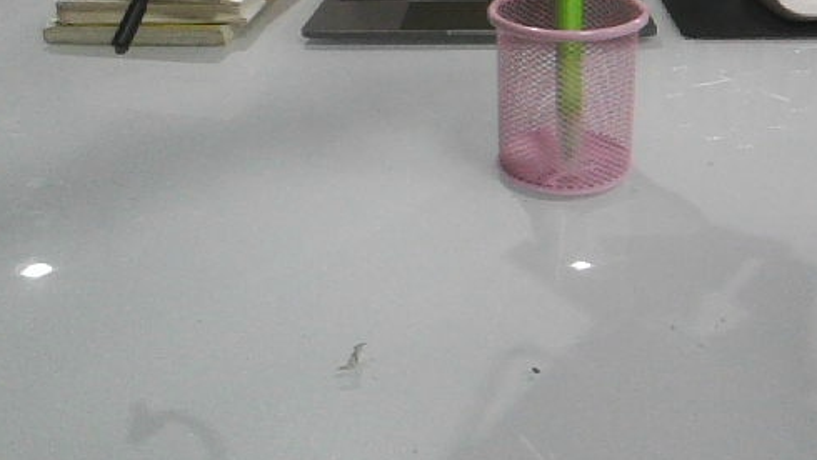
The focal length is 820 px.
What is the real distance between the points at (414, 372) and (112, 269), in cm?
17.4
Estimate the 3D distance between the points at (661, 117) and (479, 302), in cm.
23.3
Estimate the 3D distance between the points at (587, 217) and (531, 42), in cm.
10.1
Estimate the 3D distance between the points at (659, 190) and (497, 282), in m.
0.126
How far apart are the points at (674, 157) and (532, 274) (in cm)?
15.1
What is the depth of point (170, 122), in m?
0.563
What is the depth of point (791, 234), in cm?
43.2
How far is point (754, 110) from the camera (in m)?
0.573
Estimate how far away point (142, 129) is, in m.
0.556
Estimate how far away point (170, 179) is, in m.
0.490
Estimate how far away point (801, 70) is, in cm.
65.0
